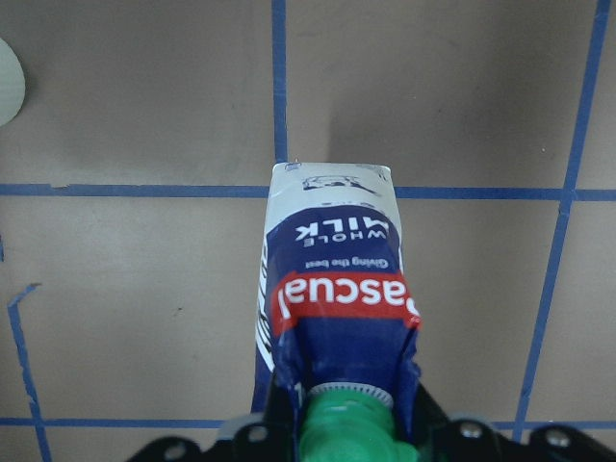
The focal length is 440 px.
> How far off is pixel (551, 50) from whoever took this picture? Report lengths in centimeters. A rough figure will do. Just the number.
33
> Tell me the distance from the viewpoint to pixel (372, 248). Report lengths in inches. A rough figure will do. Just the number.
6
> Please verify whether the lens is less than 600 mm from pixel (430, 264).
Yes
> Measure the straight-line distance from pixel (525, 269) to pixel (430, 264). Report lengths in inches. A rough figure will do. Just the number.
3
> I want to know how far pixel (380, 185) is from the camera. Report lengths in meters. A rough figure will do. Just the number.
0.21
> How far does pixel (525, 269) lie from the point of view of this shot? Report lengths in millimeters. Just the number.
392
